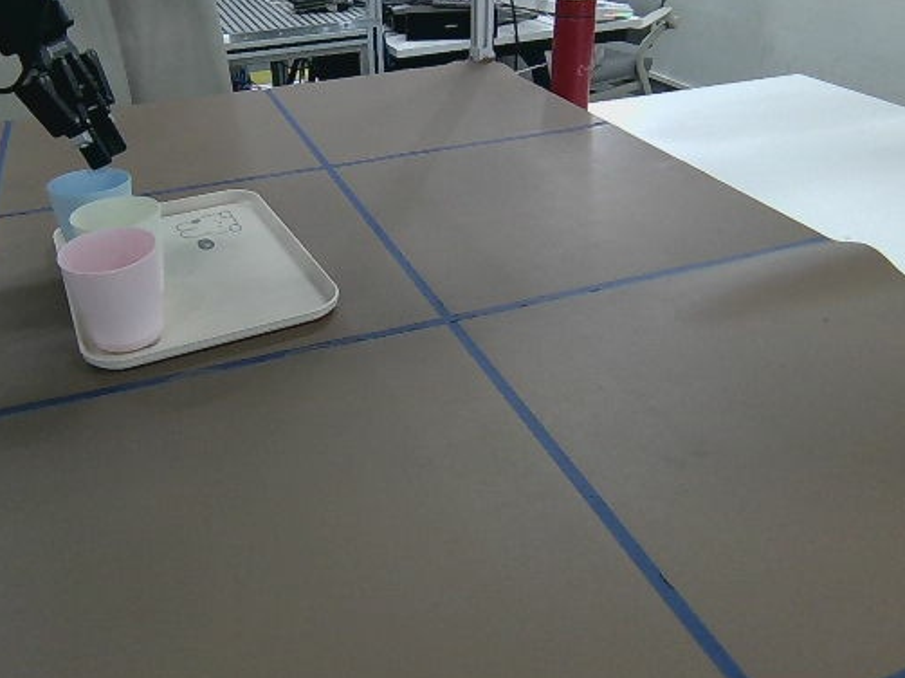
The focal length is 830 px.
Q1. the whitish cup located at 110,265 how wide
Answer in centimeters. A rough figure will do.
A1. 7 cm

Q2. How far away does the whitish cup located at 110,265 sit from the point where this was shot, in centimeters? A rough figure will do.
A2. 69 cm

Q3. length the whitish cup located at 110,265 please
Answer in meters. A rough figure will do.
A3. 0.10 m

